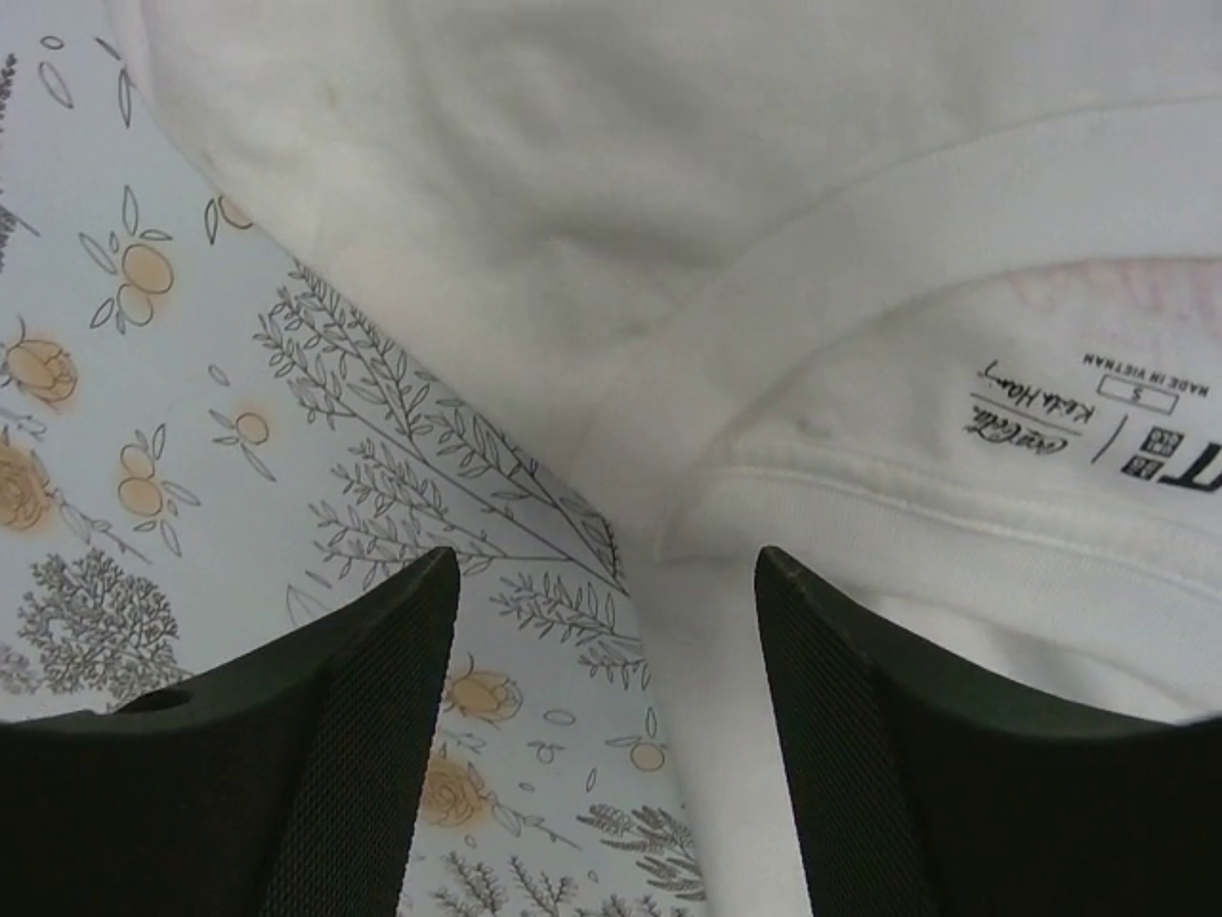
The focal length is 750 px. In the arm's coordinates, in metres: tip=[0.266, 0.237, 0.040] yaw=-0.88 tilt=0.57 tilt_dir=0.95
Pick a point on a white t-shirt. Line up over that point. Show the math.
White t-shirt: pixel (837, 281)
Where the gripper would land: (625, 512)
Offset right in the image ≈ 0.042 m
Offset up in the image ≈ 0.054 m
Image right, in the arm's axes = (cos(yaw), sin(yaw)) = (cos(-0.88), sin(-0.88)) = (0.637, -0.771)
Image up, in the arm's axes = (-sin(yaw), cos(yaw)) = (0.771, 0.637)
Move = offset right × image right + offset up × image up = 0.042 × (0.637, -0.771) + 0.054 × (0.771, 0.637) = (0.068, 0.002) m
New position = tip + move = (0.266, 0.237) + (0.068, 0.002) = (0.334, 0.239) m
Length of the move = √(0.068² + 0.002²) = 0.068 m
Lined up before the move (within 0.02 m)? 0.068 ≥ 0.02, so no
